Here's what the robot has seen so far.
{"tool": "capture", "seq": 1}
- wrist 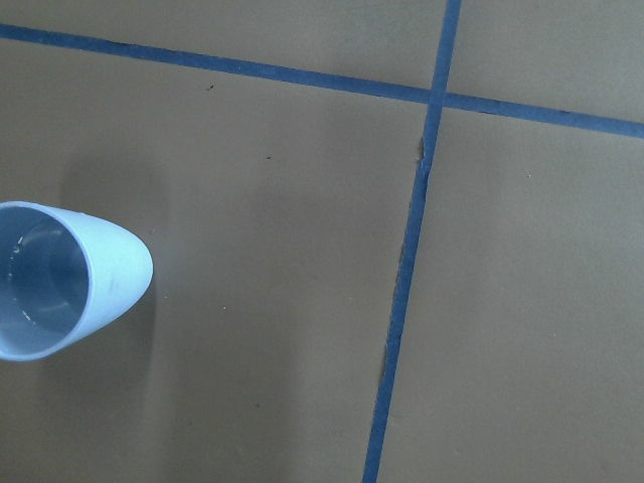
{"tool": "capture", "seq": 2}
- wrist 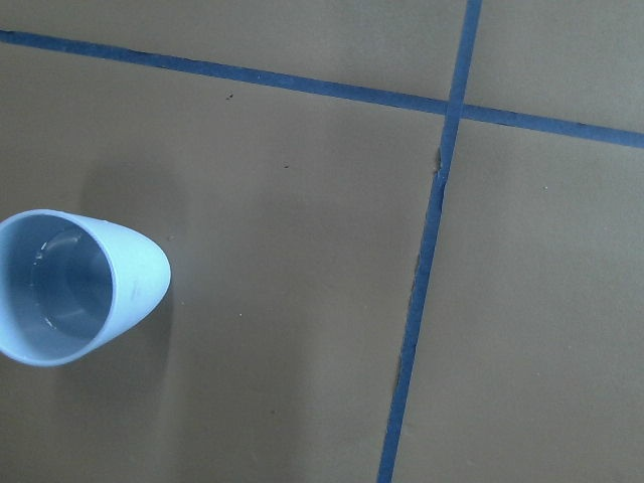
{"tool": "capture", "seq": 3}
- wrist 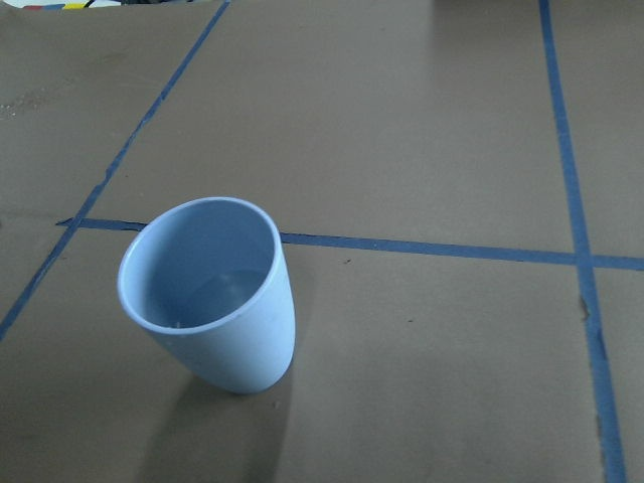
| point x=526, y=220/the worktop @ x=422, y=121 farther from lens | worktop @ x=422, y=121 |
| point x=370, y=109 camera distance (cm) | 45 |
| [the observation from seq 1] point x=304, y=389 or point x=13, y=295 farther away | point x=304, y=389 |
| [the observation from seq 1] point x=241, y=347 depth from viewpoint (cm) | 33 |
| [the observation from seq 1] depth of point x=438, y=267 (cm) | 33 |
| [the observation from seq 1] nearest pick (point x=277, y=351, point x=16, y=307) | point x=16, y=307 |
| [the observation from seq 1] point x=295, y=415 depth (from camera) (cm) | 33 |
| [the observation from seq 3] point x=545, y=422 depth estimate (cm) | 25 |
